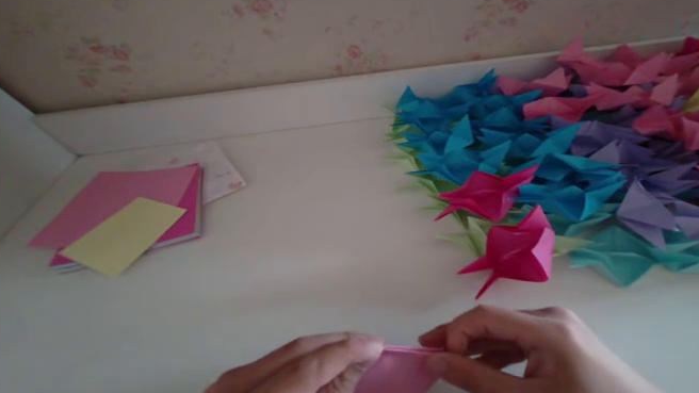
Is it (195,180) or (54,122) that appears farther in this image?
(54,122)

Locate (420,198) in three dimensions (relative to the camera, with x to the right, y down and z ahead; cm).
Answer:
(8.7, 0.2, 39.5)

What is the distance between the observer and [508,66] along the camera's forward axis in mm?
434

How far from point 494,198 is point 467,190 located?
2.8 centimetres

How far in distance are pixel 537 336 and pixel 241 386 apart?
16.2 centimetres

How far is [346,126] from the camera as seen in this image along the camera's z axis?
501mm

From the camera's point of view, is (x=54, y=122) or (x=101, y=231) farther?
(x=54, y=122)

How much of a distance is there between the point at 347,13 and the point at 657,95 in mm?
409

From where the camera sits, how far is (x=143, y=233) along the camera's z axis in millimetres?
421

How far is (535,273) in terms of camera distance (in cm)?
27.6

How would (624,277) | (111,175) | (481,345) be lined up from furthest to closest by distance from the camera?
1. (111,175)
2. (624,277)
3. (481,345)

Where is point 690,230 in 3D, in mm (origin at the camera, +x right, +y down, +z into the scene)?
(305, 40, 277)

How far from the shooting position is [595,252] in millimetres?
291

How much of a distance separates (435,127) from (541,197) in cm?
18.9

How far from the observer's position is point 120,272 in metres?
0.394

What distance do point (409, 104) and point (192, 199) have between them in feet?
1.096

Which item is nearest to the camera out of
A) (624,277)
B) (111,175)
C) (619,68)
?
(624,277)

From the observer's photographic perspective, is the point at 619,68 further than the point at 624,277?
Yes

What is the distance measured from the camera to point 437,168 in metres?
0.360

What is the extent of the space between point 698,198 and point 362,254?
0.345 metres

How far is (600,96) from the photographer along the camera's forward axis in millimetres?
366

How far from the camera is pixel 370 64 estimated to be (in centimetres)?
47.1

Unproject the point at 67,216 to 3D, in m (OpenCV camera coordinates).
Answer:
(-0.359, 0.029, 0.464)
